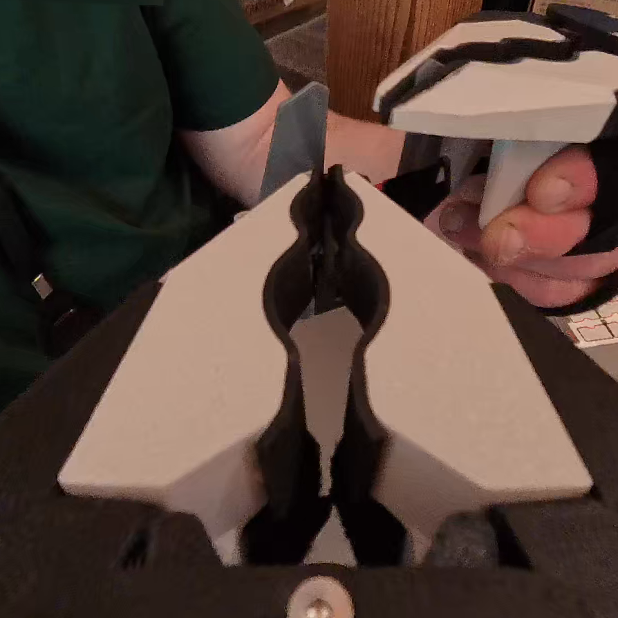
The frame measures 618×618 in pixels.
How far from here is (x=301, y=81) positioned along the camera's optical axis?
6.666ft

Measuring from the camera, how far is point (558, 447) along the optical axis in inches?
2.77

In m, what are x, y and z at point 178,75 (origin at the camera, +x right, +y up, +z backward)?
(-0.099, 0.181, -0.407)

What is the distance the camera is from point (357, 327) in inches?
16.91

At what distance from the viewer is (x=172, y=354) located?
0.083 m

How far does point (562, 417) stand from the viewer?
7.3 centimetres

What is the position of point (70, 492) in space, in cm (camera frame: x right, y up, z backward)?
(-2.7, -2.0, -6.8)

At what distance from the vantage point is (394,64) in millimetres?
755

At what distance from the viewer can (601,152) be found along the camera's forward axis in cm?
17.0

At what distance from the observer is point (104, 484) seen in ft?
0.224

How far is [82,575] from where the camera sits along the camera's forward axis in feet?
0.199

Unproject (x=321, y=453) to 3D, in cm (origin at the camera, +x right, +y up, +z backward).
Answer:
(0.9, -8.6, -36.9)
